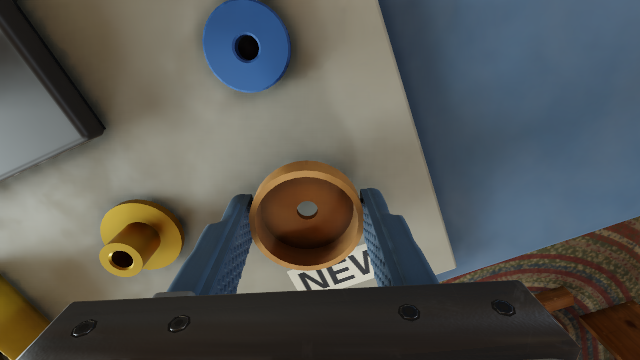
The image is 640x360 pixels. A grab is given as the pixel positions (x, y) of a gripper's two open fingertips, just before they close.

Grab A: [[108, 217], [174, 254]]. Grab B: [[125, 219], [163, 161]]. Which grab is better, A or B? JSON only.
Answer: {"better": "A", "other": "finger_hits_object"}

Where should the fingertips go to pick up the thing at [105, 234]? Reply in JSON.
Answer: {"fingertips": [[91, 207], [188, 263]]}

